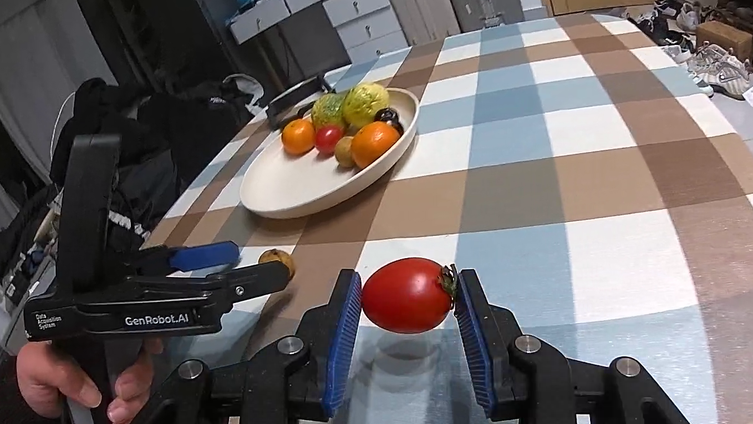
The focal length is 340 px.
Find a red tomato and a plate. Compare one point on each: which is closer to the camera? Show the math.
Red tomato: pixel (407, 298), depth: about 11.4 cm
Plate: pixel (281, 186), depth: about 33.4 cm
Comparison: 11.4 < 33.4
Closer: red tomato
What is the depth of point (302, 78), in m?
2.352
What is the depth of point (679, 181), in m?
0.162
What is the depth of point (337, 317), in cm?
9.5
